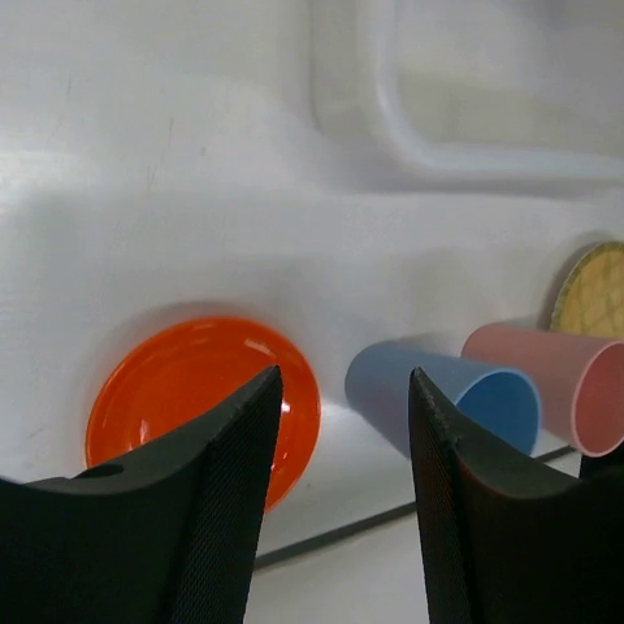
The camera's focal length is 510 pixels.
(1) Which direction, right or left as seen by the camera, moves the blue cup seen at column 438, row 367 horizontally farther from the pink-red cup seen at column 558, row 377?
Solution: left
(2) Suppose each object is pasted where the other one was. Is the pink-red cup seen at column 558, row 377 now to the left or right of the blue cup seen at column 438, row 367?
Solution: left
(3) Would the centre of the photo get closer to the orange plate seen at column 194, row 397 if the orange plate seen at column 194, row 397 were nudged slightly rightward?
Solution: yes
(4) Which side of the orange plate seen at column 194, row 397 do I nudge, right or left, so it ends up farther from the middle of the image?
Solution: right
